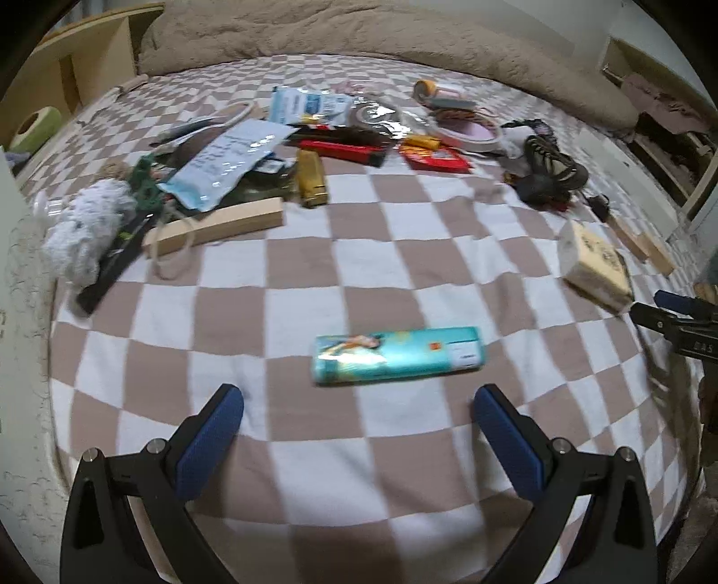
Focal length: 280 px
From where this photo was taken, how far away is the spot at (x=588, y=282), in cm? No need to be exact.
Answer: 15 centimetres from the camera.
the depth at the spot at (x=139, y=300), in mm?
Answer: It's roughly 124 millimetres from the lens.
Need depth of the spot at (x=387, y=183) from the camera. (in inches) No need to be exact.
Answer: 8 inches, roughly.
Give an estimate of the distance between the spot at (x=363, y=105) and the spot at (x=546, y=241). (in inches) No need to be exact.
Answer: 8 inches or so.
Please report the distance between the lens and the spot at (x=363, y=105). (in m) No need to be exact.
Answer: 0.22 metres.
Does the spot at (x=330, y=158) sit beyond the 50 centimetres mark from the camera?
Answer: no
